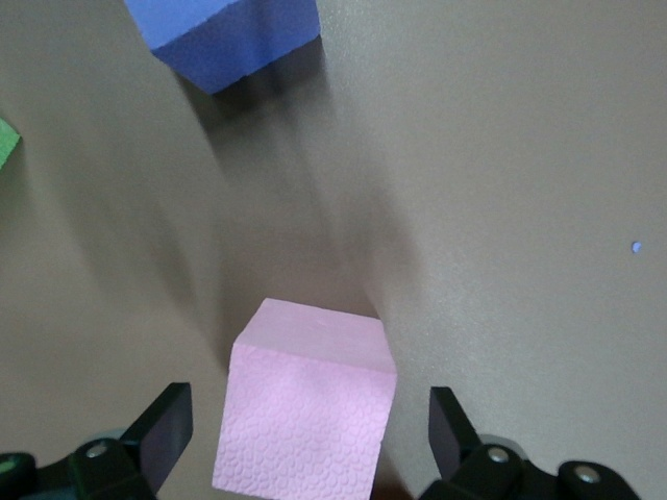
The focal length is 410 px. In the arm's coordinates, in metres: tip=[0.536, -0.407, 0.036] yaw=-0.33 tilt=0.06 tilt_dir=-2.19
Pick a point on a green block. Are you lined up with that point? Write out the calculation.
Green block: pixel (10, 138)
Going straight down, the gripper lands at: (311, 406)
Error right in the picture ≈ -0.142 m
Error up in the picture ≈ 0.116 m
Picture right, in the arm's axes = (cos(yaw), sin(yaw)) = (cos(-0.33), sin(-0.33)) = (0.946, -0.324)
Picture up, in the arm's axes = (-sin(yaw), cos(yaw)) = (0.324, 0.946)
Move = error right × picture right + error up × picture up = -0.142 × (0.946, -0.324) + 0.116 × (0.324, 0.946) = (-0.097, 0.156) m
Goal = tip + move = (0.536, -0.407) + (-0.097, 0.156) = (0.439, -0.251) m
Length of the move = √((-0.097)² + 0.156²) = 0.184 m
Lined up (within 0.02 m)? 0.184 ≥ 0.02, so no
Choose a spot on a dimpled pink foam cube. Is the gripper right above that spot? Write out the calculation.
Dimpled pink foam cube: pixel (311, 385)
Going straight down, the gripper lands at: (311, 406)
Error right in the picture ≈ 0.002 m
Error up in the picture ≈ 0.019 m
Picture right, in the arm's axes = (cos(yaw), sin(yaw)) = (cos(-0.33), sin(-0.33)) = (0.946, -0.324)
Picture up, in the arm's axes = (-sin(yaw), cos(yaw)) = (0.324, 0.946)
Move = error right × picture right + error up × picture up = 0.002 × (0.946, -0.324) + 0.019 × (0.324, 0.946) = (0.008, 0.017) m
Goal = tip + move = (0.536, -0.407) + (0.008, 0.017) = (0.544, -0.390) m
Length of the move = √(0.008² + 0.017²) = 0.019 m
Lined up (within 0.02 m)? 0.019 < 0.02, so yes
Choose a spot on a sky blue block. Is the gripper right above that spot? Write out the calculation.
Sky blue block: pixel (214, 42)
Going straight down, the gripper lands at: (311, 406)
Error right in the picture ≈ -0.030 m
Error up in the picture ≈ 0.141 m
Picture right, in the arm's axes = (cos(yaw), sin(yaw)) = (cos(-0.33), sin(-0.33)) = (0.946, -0.324)
Picture up, in the arm's axes = (-sin(yaw), cos(yaw)) = (0.324, 0.946)
Move = error right × picture right + error up × picture up = -0.030 × (0.946, -0.324) + 0.141 × (0.324, 0.946) = (0.017, 0.143) m
Goal = tip + move = (0.536, -0.407) + (0.017, 0.143) = (0.553, -0.264) m
Length of the move = √(0.017² + 0.143²) = 0.144 m
Lined up (within 0.02 m)? 0.144 ≥ 0.02, so no
